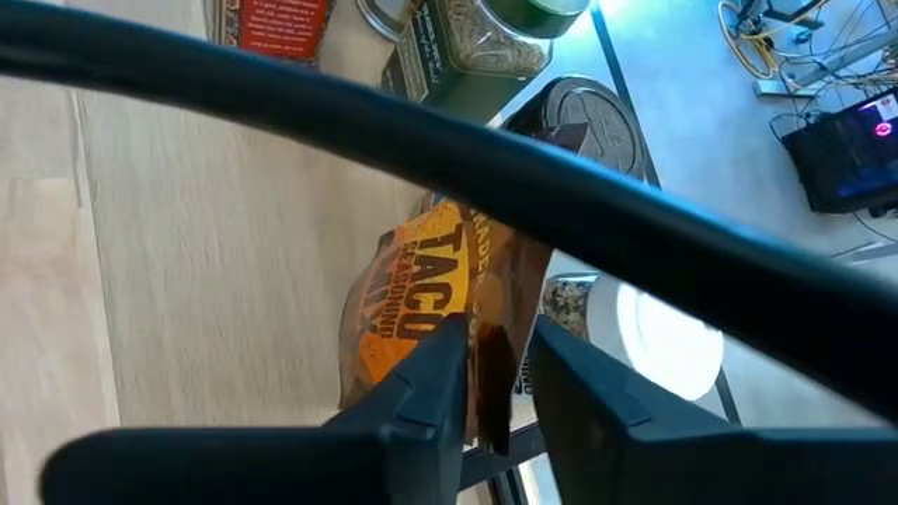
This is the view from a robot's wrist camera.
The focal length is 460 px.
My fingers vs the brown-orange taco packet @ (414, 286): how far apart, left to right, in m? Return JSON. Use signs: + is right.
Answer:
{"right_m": -0.022}
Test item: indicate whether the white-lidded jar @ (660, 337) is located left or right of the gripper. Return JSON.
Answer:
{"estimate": "right"}
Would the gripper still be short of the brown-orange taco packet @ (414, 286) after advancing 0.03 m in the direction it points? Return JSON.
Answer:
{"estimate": false}
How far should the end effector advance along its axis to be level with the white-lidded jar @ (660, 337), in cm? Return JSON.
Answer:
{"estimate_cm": 1.7}
